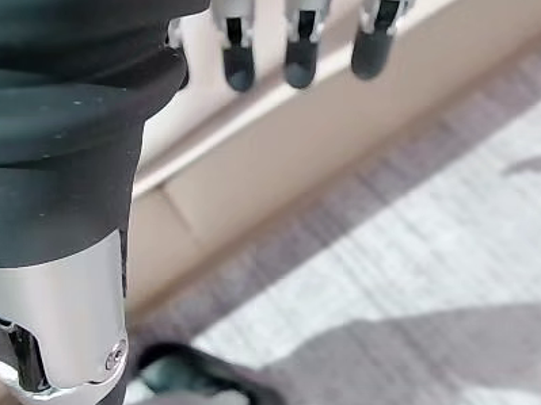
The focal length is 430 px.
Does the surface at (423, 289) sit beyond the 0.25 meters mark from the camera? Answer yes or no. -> yes
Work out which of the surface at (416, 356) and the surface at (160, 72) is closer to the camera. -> the surface at (160, 72)
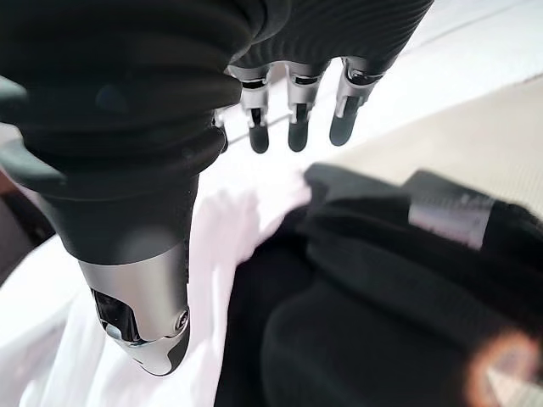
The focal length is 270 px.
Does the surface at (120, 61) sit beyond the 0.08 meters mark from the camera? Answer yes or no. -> no
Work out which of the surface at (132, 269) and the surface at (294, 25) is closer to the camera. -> the surface at (132, 269)
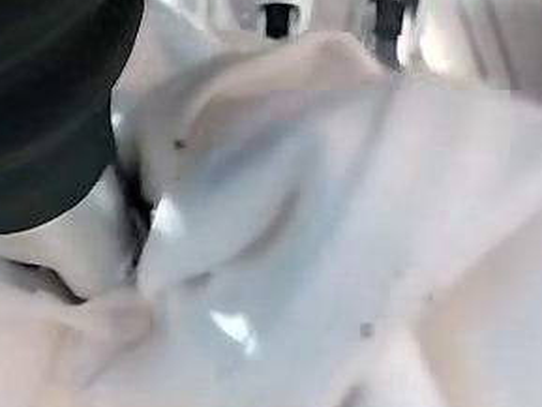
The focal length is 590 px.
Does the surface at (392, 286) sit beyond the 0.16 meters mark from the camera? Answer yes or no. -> no
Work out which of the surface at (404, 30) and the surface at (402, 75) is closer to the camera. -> the surface at (402, 75)
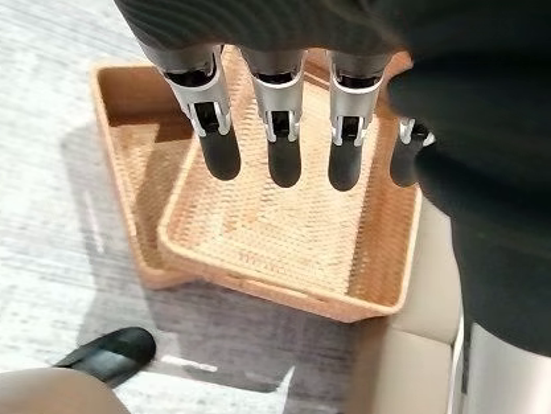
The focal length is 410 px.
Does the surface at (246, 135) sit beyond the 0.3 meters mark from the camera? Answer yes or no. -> yes
